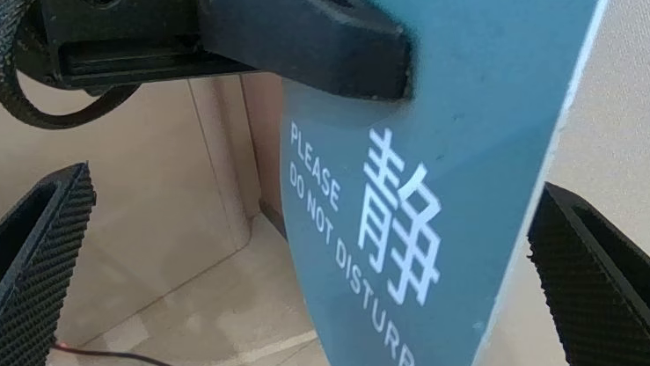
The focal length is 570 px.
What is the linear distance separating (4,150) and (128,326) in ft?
1.514

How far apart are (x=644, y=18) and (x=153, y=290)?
95.0 cm

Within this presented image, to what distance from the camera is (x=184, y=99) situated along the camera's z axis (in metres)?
0.868

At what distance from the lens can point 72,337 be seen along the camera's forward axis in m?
0.984

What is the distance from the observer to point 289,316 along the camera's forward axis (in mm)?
1037

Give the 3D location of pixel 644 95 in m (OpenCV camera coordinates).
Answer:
(0.157, -0.043, 0.305)

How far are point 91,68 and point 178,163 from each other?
0.781 m

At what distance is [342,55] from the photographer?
10.4 cm

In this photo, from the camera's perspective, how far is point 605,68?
0.313 m

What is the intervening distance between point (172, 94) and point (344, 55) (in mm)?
786

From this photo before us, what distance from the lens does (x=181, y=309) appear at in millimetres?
1064

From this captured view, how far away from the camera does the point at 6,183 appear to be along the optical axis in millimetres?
740

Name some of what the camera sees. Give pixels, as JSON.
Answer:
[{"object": "sign", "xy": [439, 76]}]

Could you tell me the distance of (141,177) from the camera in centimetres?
89.1

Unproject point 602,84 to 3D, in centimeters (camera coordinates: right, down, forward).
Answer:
(14.4, -5.1, 31.9)
